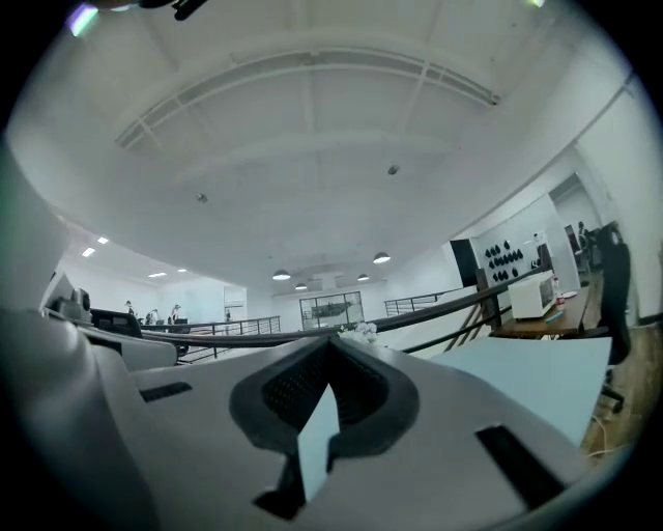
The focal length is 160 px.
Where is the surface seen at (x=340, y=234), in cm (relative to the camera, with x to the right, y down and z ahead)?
(24.6, -88.3, 481.5)

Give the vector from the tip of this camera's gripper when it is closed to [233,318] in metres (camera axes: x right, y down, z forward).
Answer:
(-3.870, 2.132, 5.262)

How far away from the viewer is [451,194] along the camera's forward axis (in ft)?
8.416

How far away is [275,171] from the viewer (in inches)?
97.29

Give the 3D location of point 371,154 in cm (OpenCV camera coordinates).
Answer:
(68.5, -192.2, 238.9)

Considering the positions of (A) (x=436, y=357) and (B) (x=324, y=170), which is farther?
(B) (x=324, y=170)

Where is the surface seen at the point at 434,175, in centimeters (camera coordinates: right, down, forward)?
(224.8, -192.6, 282.7)

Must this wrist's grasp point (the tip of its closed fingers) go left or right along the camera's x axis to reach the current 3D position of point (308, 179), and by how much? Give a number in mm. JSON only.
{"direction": "left", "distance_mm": 459}

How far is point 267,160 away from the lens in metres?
2.225

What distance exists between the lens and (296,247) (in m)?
5.043

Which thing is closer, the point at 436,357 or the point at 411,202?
the point at 436,357

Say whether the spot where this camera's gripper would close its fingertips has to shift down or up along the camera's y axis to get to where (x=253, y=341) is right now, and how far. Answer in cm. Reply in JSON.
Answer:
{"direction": "down", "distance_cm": 43.3}

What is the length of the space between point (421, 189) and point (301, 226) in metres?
3.213

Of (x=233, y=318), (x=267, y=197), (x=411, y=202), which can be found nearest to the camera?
(x=267, y=197)

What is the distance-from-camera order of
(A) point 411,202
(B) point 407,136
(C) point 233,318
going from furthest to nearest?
1. (C) point 233,318
2. (A) point 411,202
3. (B) point 407,136

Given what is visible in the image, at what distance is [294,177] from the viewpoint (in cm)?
268.9

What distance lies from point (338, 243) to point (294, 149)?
339.1 cm

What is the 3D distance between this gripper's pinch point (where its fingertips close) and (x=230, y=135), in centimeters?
286.4

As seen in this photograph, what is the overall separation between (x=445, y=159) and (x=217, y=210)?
4.955 m

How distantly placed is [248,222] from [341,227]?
2539mm

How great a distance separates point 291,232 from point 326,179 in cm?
197.0

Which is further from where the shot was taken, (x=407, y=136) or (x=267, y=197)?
(x=267, y=197)

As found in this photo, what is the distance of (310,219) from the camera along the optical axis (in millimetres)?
3966

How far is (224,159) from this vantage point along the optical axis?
6.464 ft

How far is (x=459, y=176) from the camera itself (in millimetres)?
2242

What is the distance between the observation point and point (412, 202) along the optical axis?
3.779 meters

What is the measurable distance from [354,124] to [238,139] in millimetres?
1739
